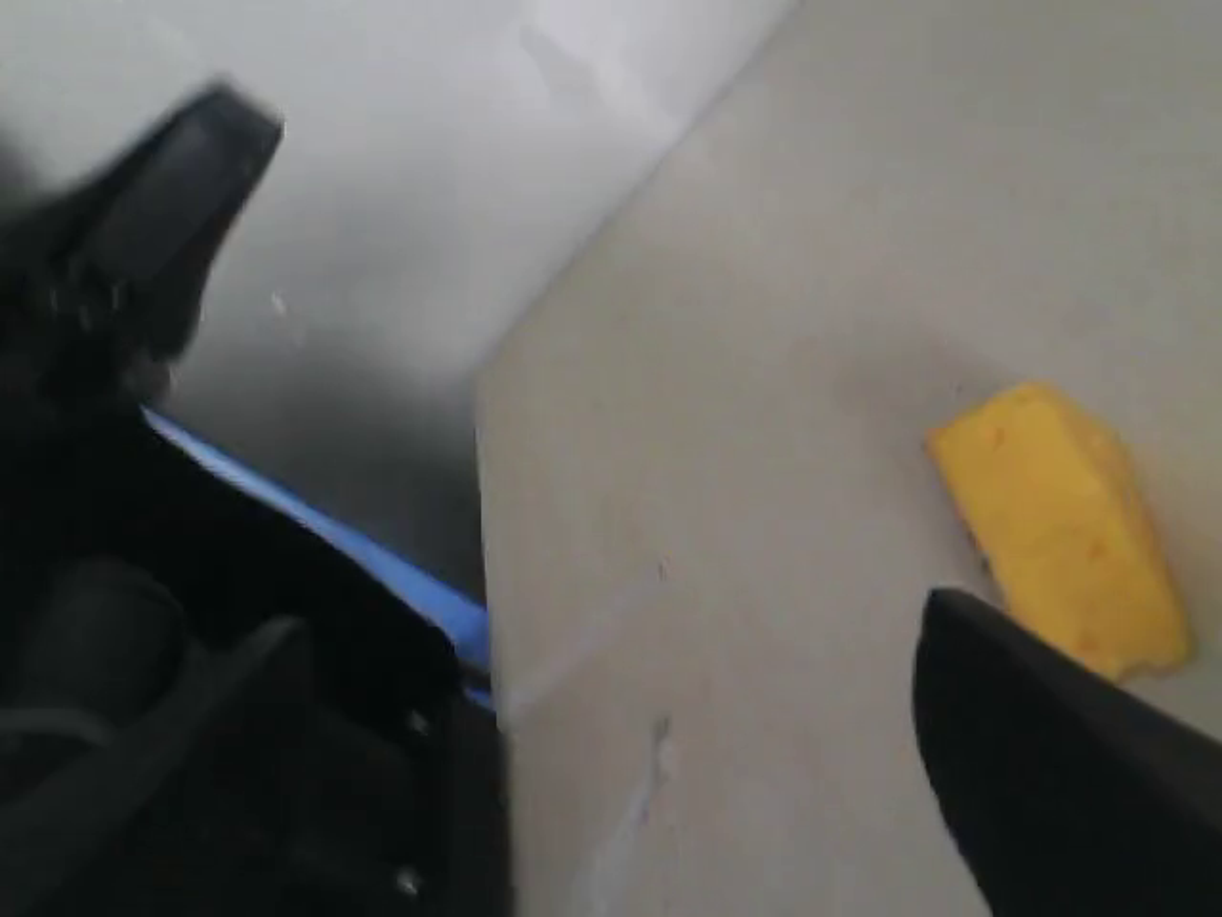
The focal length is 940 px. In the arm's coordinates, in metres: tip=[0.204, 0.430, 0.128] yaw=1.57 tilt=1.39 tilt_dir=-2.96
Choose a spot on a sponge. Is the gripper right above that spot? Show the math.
Sponge: pixel (1060, 526)
Spot straight below the gripper: below the picture
Gap right in the picture ≈ 0.043 m
Gap up in the picture ≈ 0.081 m
Picture right, in the arm's axes = (cos(yaw), sin(yaw)) = (cos(1.57), sin(1.57)) = (0.001, 1.000)
Picture up, in the arm's axes = (-sin(yaw), cos(yaw)) = (-1.000, 0.001)
Move = gap right × picture right + gap up × picture up = 0.043 × (0.001, 1.000) + 0.081 × (-1.000, 0.001) = (-0.081, 0.043) m
Goal = tip + move = (0.204, 0.430) + (-0.081, 0.043) = (0.123, 0.473) m
Distance to move = √((-0.081)² + 0.043²) = 0.092 m
Lined up (within 0.02 m)? 0.092 ≥ 0.02, so no
